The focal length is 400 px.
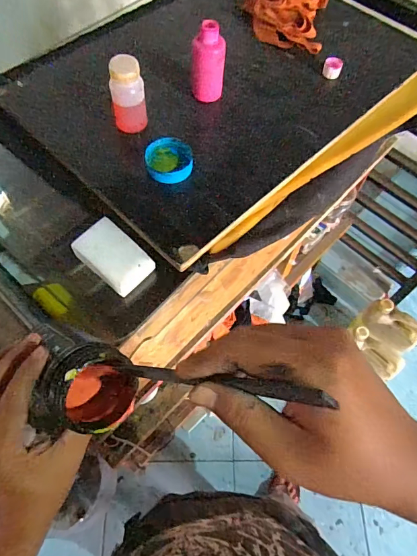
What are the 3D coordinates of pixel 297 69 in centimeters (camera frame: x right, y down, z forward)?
(14.3, -33.4, 63.7)

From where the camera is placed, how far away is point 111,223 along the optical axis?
1.625ft

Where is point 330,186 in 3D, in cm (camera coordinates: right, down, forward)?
(18.2, -13.7, 59.0)

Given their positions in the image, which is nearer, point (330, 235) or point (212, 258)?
point (212, 258)

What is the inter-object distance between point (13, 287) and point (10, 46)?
4.586ft

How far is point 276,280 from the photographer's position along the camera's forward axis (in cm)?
110.9

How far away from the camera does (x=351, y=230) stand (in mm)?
1449

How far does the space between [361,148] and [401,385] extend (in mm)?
1079

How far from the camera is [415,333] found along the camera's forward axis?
1.21 metres

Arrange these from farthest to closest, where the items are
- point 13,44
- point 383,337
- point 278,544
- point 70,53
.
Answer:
point 13,44 > point 383,337 > point 70,53 > point 278,544

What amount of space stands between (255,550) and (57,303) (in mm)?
463

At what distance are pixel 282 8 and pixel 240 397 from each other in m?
0.67

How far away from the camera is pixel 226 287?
2.134ft

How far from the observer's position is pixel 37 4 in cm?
144.1

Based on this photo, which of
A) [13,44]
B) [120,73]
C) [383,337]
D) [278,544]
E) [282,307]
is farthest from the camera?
[13,44]

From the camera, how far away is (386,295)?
1.45 metres

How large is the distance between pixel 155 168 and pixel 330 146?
0.812 ft

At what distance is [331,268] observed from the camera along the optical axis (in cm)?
151.1

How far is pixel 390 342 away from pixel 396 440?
115.1cm

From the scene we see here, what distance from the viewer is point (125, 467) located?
124.7 cm

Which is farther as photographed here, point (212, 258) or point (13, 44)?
point (13, 44)

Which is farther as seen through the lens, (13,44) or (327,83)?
(13,44)

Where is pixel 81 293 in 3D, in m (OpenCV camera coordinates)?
(-0.210, 0.025, 0.656)
